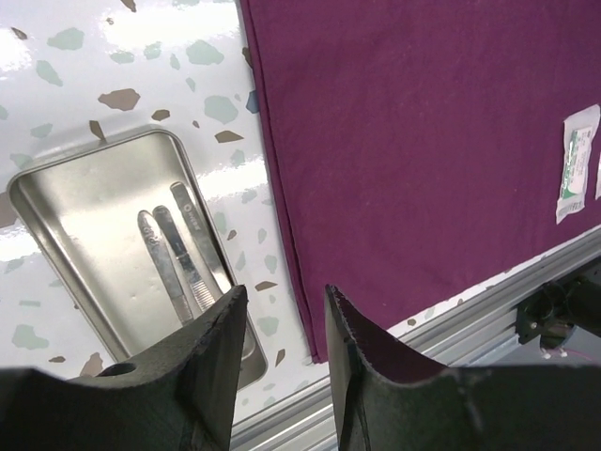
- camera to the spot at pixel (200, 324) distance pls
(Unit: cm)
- approximately 10.1 centimeters
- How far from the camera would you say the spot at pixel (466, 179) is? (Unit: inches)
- approximately 13.7 inches
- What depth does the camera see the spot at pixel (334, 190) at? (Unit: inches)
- approximately 11.3 inches
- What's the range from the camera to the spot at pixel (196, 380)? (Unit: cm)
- approximately 7.2 centimeters
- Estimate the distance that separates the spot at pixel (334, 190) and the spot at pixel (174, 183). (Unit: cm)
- approximately 11.9 centimeters
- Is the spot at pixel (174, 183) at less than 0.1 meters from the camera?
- no
